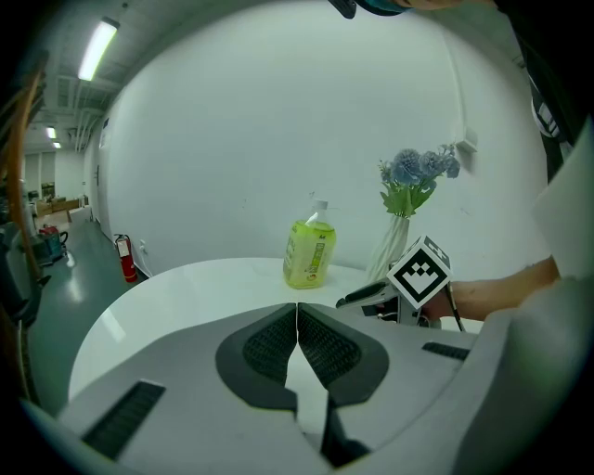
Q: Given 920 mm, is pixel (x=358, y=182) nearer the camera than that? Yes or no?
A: Yes
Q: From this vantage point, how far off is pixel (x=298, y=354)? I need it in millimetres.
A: 171 mm
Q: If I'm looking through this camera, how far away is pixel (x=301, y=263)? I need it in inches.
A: 11.5 in
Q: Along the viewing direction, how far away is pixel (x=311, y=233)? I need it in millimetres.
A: 276 mm
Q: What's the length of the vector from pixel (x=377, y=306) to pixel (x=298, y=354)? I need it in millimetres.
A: 144 mm
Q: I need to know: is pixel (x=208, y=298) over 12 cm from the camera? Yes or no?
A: Yes
